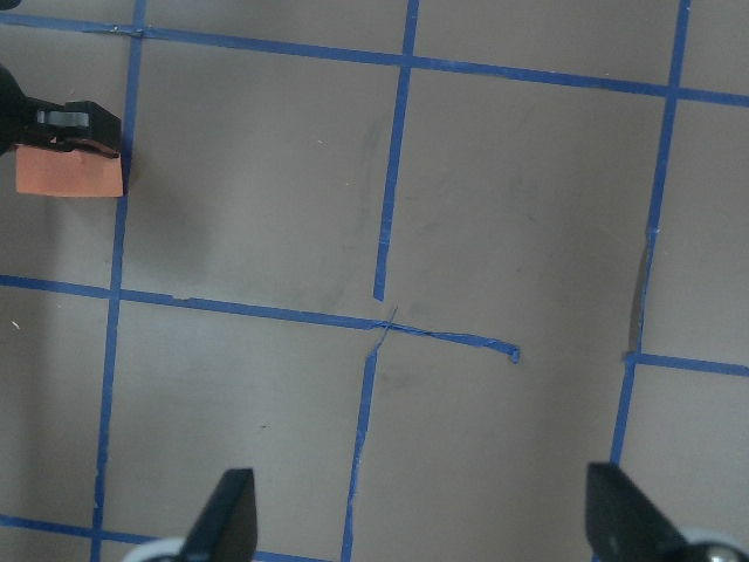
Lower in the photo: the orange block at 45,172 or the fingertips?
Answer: the fingertips
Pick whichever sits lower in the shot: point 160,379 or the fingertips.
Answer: the fingertips
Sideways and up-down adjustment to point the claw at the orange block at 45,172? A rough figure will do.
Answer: 29 centimeters to the left, 12 centimeters up
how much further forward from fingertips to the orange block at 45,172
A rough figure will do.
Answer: roughly 31 centimeters
